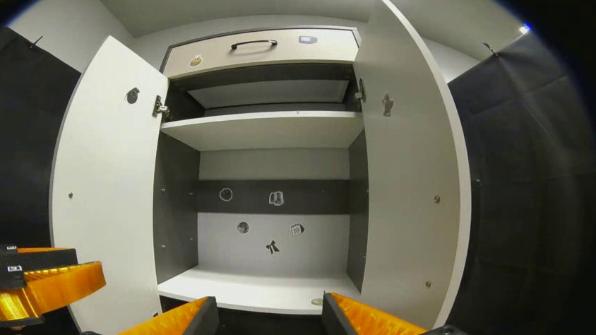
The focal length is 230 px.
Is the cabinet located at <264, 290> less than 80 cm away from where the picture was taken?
Yes
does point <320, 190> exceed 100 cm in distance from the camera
No
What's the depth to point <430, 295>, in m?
Roughly 0.165 m
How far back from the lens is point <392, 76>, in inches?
Roughly 11.5 in
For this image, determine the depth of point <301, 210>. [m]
Roughly 0.693 m
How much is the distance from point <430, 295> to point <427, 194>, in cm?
Roughly 12.2 cm
